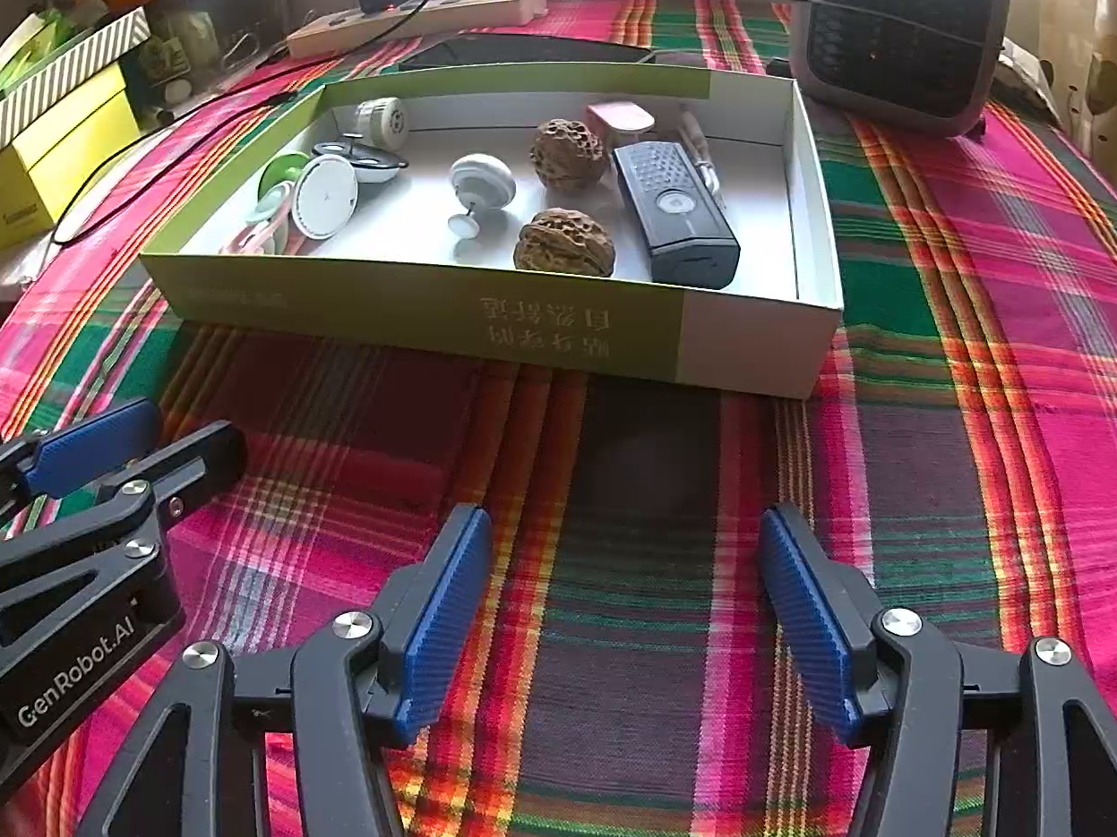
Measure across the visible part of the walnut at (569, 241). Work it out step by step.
True size ≈ 2.8 cm
Edges: (519, 237), (613, 245)
Apparent size = sqrt((613 - 519)^2 + (245 - 237)^2) = 94 px
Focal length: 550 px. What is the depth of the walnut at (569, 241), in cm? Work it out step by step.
Distance = focal length * true size / apparent size = 550 * 2.8 / 94 = 16.4 cm
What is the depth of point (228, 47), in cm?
42.5
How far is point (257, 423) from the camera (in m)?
0.148
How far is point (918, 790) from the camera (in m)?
0.043
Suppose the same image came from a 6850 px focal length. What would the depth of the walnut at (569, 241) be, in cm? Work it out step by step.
Distance = focal length * true size / apparent size = 6850 * 2.8 / 94 = 204.0 cm
